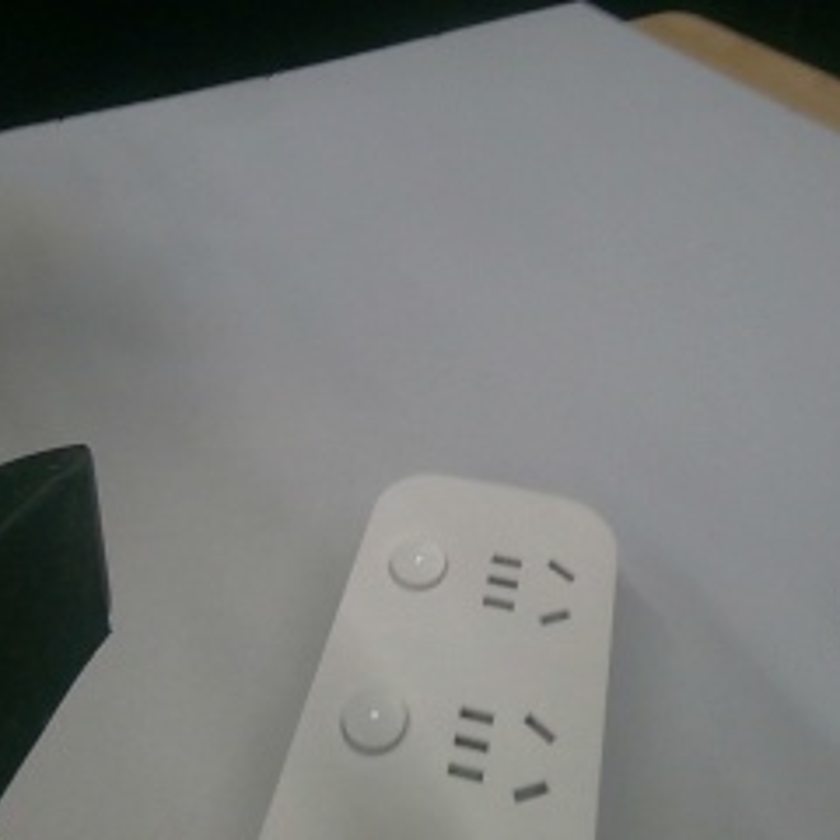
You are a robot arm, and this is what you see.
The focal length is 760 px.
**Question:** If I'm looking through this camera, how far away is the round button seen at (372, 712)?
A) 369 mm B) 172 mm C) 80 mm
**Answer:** B)

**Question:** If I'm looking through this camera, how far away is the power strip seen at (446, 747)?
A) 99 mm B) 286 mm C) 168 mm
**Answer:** C)

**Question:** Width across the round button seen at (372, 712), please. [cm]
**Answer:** 1.4 cm

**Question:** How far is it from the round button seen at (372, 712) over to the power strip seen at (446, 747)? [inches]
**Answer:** 0.7 in

